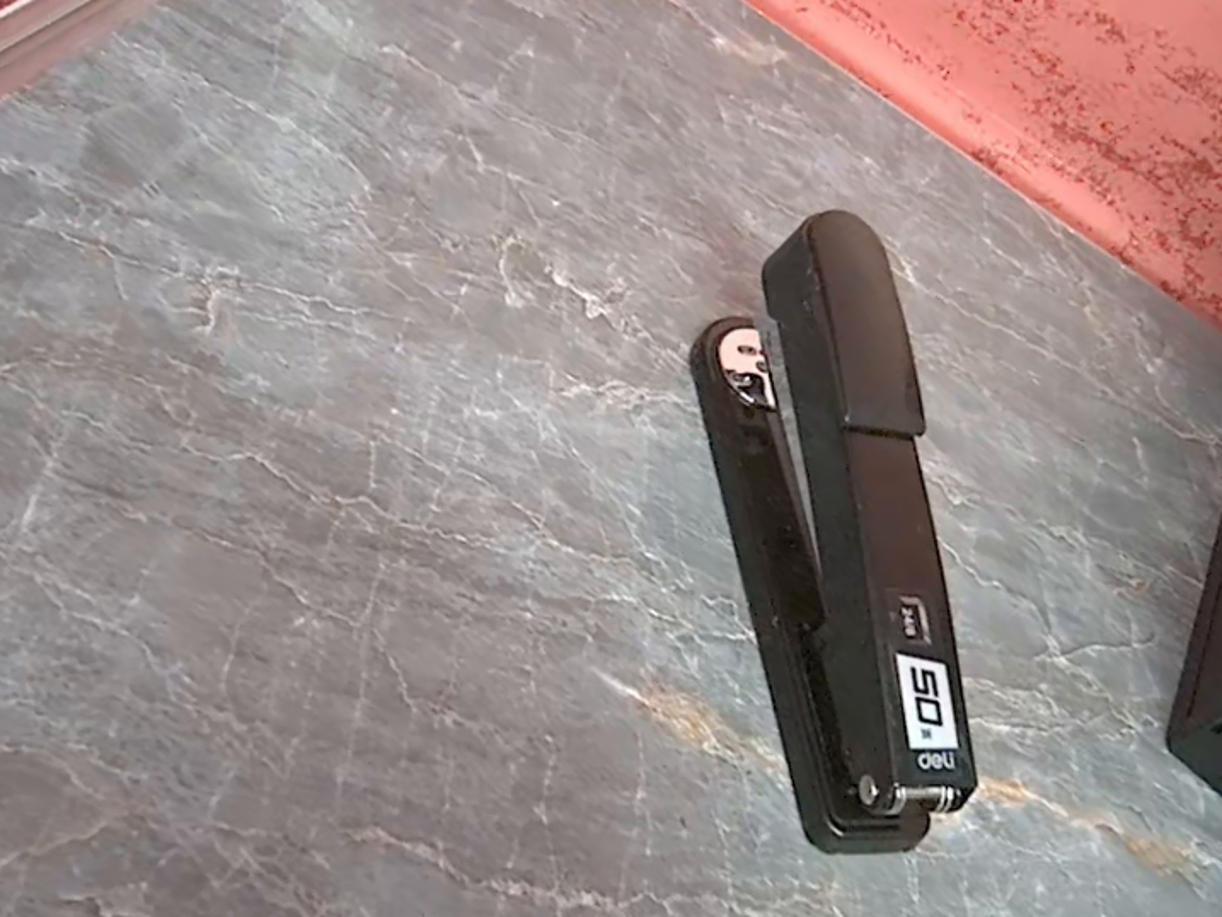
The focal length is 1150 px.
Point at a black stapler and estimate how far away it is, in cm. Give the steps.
Position in the image: (846, 529)
Opposite edges: (779, 246), (900, 851)
Apparent span = sqrt((900 - 779)**2 + (851 - 246)**2) = 617 px
True span ~ 14.6 cm
Distance from the camera = focal length * true span / apparent span = 1150 * 14.6 / 617 = 27.2 cm
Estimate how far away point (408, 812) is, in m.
0.239
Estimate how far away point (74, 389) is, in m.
0.262
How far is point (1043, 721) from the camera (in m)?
0.319
